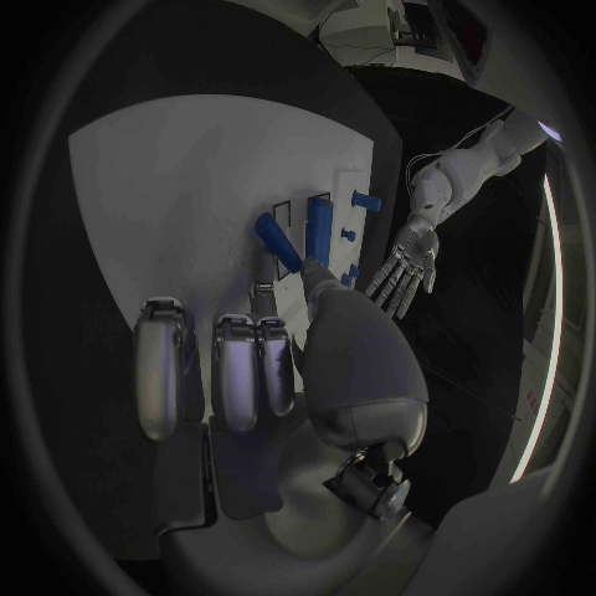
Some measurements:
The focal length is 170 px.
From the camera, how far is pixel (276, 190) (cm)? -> Looks like 14.4 centimetres.
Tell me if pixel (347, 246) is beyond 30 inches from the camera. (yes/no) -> No.
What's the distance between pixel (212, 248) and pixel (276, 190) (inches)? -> The distance is about 2.9 inches.
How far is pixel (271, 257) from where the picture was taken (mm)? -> About 151 millimetres.
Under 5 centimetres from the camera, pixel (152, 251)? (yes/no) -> No.
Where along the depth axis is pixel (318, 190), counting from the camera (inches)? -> The camera is 7.4 inches from pixel (318, 190).
